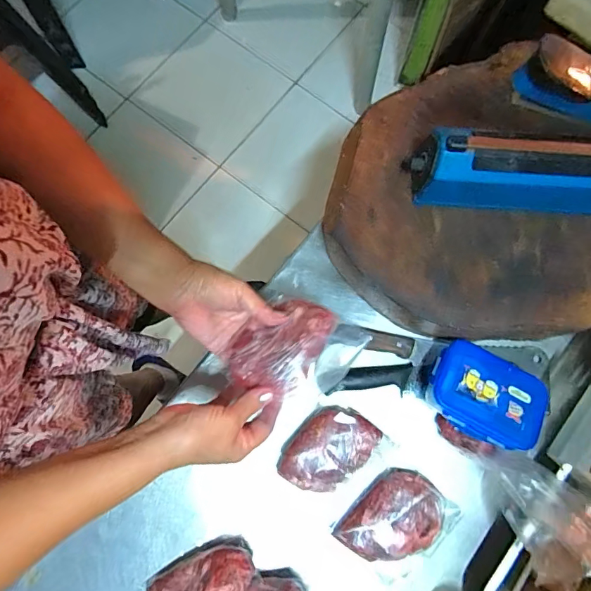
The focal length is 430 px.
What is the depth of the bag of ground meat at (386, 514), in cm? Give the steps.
Opposite edges: (427, 478), (362, 558)
Physical size ≈ 13.2 cm
Apparent size = sqrt((427 - 362)^2 + (558 - 478)^2) = 103 px
Depth = focal length * physical size / apparent size = 430 * 13.2 / 103 = 55.1 cm
